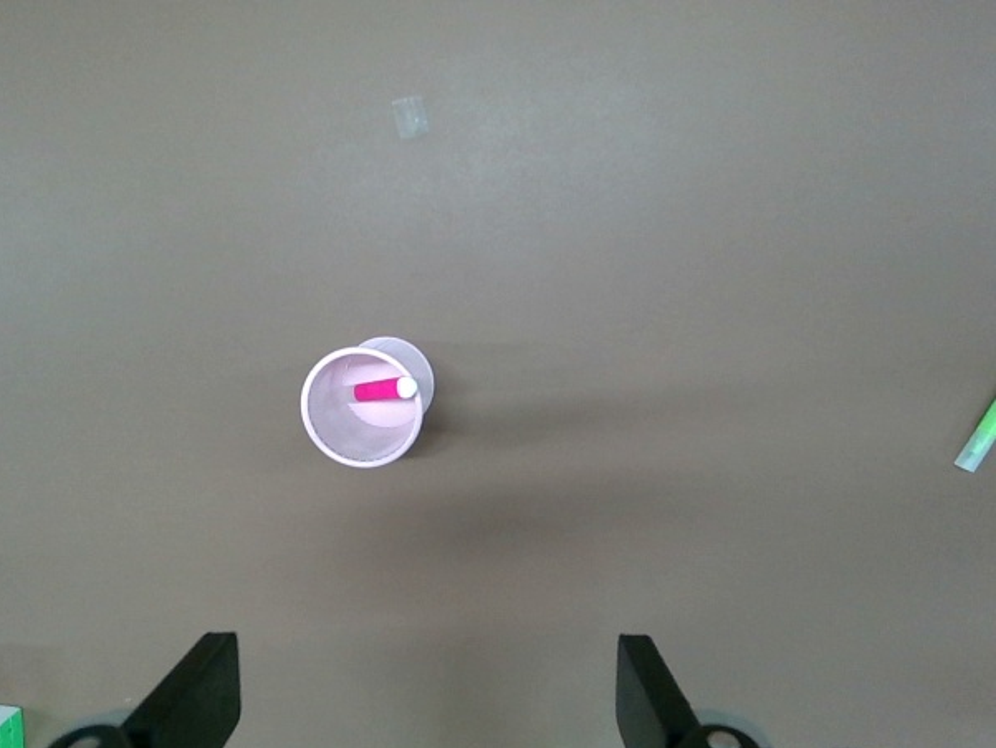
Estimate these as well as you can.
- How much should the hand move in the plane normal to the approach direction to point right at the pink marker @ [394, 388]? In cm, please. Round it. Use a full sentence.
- Aligning the claw with the pink marker @ [394, 388] in the gripper frame takes 5 cm to the left and 5 cm up.
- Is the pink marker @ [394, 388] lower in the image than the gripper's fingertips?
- No.
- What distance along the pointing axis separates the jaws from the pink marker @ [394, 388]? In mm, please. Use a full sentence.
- Depth-wise, along the approach, the pink marker @ [394, 388] lies in front of the fingers by 318 mm.
